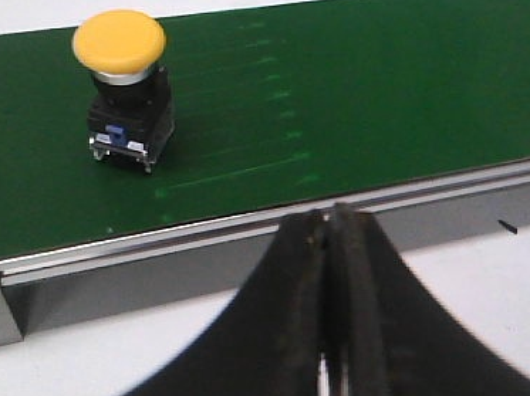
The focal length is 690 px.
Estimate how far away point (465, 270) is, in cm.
40.3
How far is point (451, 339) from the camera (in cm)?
7.8
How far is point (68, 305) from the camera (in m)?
0.365
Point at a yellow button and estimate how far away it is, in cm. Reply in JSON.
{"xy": [118, 41], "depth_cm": 30.3}
